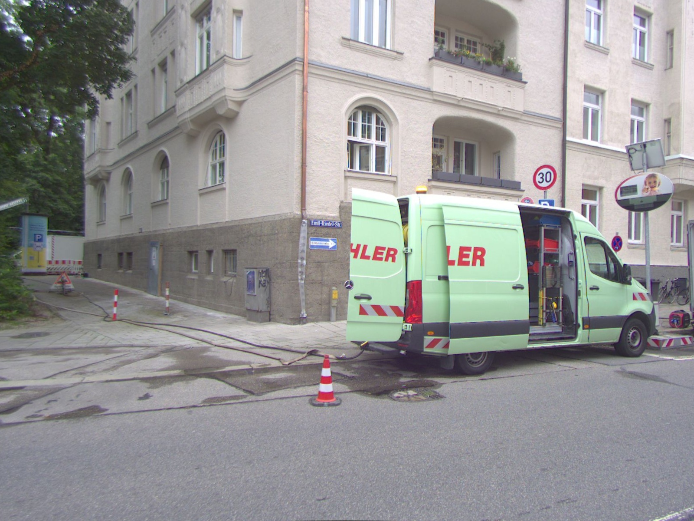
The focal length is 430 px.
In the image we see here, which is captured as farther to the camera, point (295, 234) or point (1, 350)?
point (295, 234)

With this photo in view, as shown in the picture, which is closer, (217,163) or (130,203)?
(217,163)

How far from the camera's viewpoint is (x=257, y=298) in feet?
37.8

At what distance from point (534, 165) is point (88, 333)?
1103cm

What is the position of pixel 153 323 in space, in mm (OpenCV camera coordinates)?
(-5121, 1589, 11269)

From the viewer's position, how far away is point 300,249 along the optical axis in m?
11.1

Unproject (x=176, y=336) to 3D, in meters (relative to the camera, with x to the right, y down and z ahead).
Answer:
(-3.66, 1.56, 9.15)

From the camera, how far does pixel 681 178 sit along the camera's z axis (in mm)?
17753

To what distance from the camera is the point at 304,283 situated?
11.3 metres

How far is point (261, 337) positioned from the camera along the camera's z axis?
9.15m

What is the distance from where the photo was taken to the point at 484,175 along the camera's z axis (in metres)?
13.7

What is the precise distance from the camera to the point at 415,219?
19.8 ft

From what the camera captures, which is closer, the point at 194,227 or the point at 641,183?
the point at 641,183

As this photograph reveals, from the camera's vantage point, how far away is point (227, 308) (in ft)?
43.8

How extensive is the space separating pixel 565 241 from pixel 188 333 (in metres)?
7.87

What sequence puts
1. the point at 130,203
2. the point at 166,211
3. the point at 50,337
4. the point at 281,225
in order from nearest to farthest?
the point at 50,337, the point at 281,225, the point at 166,211, the point at 130,203

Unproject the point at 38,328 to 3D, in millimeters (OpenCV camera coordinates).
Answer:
(-7725, 1629, 10674)

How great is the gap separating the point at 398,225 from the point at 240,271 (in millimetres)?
7773

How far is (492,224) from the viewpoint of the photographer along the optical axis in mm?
6460

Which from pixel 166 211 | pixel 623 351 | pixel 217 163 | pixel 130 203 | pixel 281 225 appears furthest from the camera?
pixel 130 203

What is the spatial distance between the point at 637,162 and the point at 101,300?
1697 centimetres

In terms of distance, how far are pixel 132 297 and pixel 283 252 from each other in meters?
8.58

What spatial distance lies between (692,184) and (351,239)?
19892 mm
